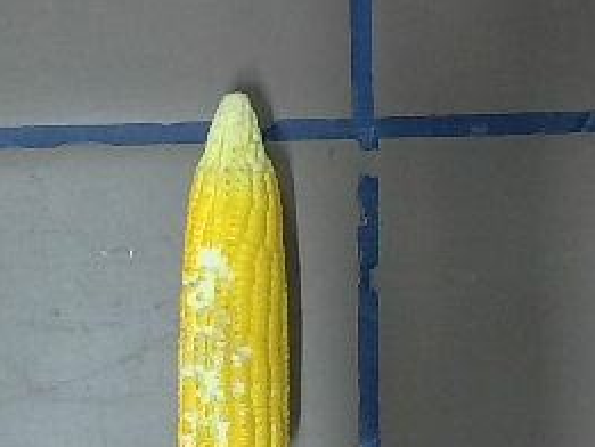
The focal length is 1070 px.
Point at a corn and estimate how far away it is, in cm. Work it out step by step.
Position in the image: (231, 309)
Endpoints: (183, 296), (286, 296)
Apparent size = 286 - 183 = 103 px
Real size ~ 4.6 cm
Depth = focal length * real size / apparent size = 1070 * 4.6 / 103 = 47.8 cm
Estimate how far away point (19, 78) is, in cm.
49.5
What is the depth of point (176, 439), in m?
0.53
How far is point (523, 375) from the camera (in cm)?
52.1
